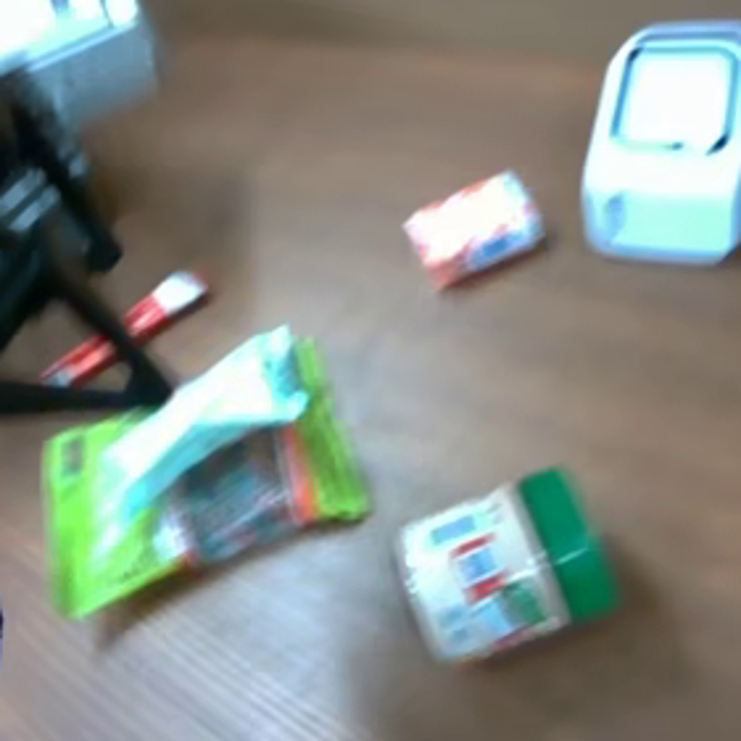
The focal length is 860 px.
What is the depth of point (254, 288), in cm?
61.9
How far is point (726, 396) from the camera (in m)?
0.453
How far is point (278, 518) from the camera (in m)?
0.460
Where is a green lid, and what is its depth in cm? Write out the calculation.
Pixel: (568, 539)
Opposite edges: (541, 473), (600, 614)
Size in pixels = √((600 − 541)² + (614 − 473)²) = 153 px
Real size ≈ 6.3 cm
Depth = focal length × real size ÷ size in pixels = 860 × 6.3 ÷ 153 = 35.4 cm
